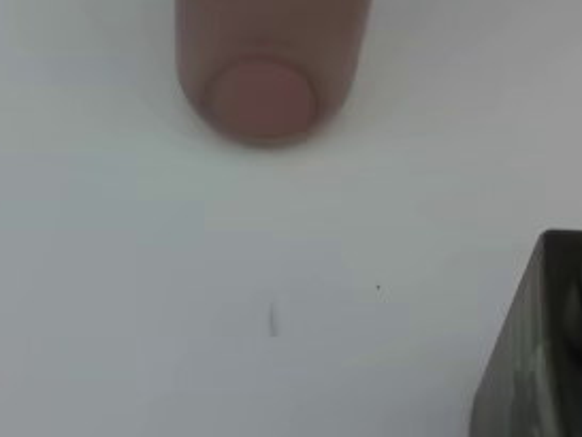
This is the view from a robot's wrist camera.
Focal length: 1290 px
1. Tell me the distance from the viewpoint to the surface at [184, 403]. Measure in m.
0.380m
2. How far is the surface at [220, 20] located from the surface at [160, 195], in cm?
6.7cm
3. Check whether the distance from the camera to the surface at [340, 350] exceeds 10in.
yes
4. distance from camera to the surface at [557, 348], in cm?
28.7cm
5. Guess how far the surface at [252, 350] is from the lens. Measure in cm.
39.3cm
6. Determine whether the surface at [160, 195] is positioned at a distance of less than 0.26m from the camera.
no
